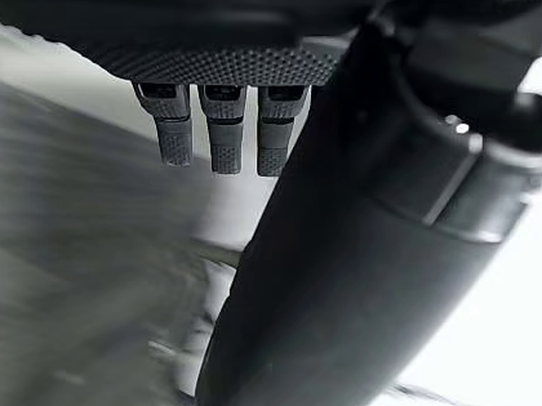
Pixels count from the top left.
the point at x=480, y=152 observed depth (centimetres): 4.3
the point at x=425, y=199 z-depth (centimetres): 4.5
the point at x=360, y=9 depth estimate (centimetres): 4.7
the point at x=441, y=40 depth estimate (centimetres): 4.4
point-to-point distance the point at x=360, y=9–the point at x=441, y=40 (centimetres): 1.0
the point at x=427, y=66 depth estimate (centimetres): 4.4
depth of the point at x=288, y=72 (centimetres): 7.8
